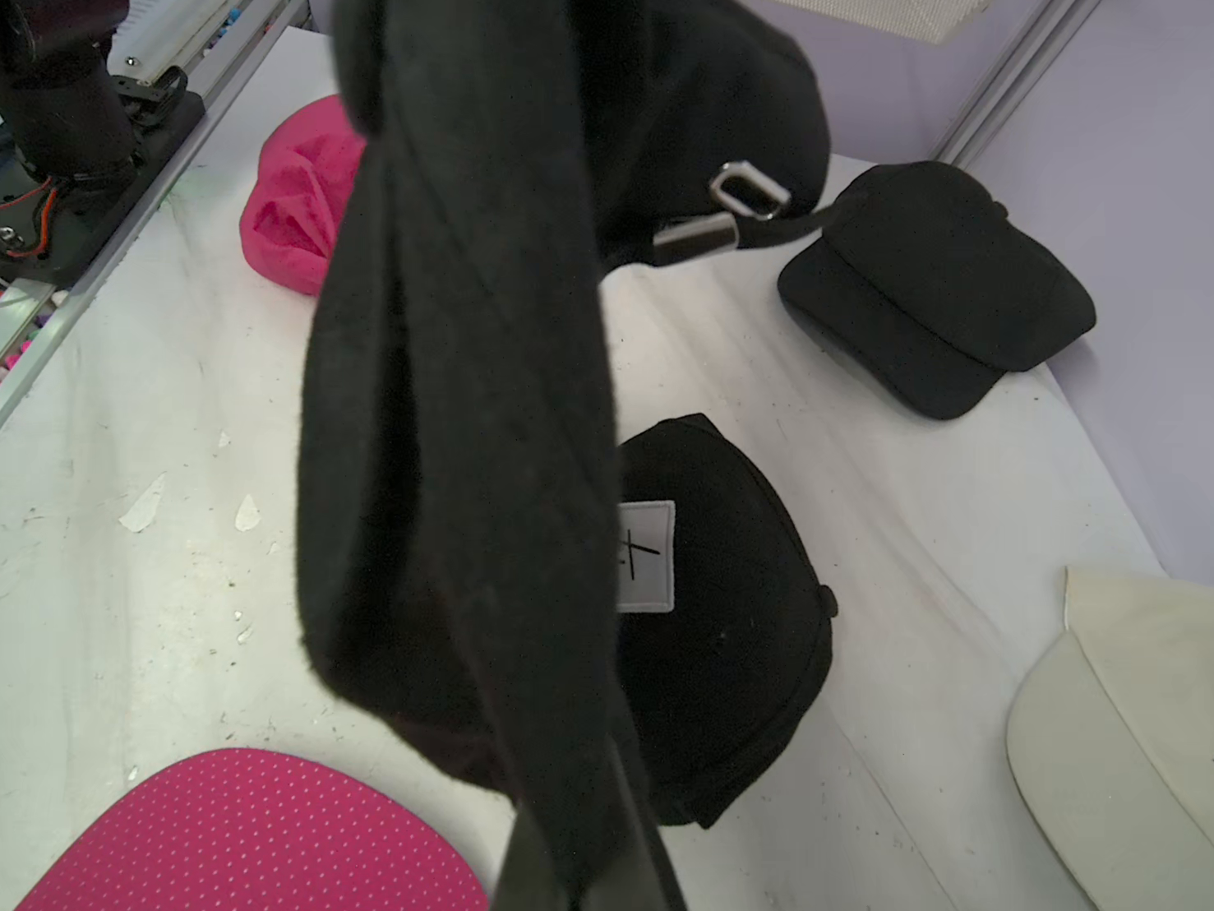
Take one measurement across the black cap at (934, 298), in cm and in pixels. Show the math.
Physical span ≈ 16.3 cm
Edges: (872, 372), (1006, 214)
Apparent span = √((1006 − 872)² + (372 − 214)²) = 207 px
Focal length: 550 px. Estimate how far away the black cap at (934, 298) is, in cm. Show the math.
Distance from the camera = focal length × physical span / apparent span = 550 × 16.3 / 207 = 43.3 cm
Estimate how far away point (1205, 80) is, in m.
0.423
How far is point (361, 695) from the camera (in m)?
0.080
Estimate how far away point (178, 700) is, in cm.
23.3
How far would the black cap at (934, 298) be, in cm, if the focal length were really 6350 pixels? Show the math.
Distance from the camera = focal length × physical span / apparent span = 6350 × 16.3 / 207 = 500.0 cm
